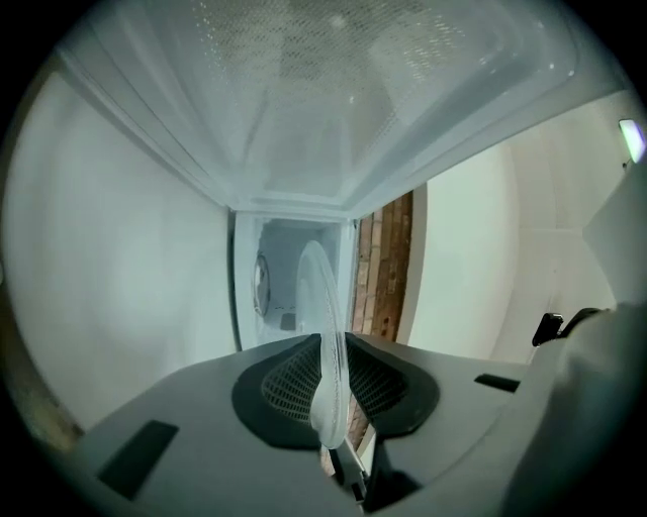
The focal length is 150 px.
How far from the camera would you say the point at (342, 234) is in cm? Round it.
31 centimeters
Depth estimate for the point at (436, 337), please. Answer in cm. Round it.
70 centimeters
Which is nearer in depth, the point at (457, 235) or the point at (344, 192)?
the point at (344, 192)
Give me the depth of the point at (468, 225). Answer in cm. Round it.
69 centimeters
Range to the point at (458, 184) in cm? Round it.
66 centimeters
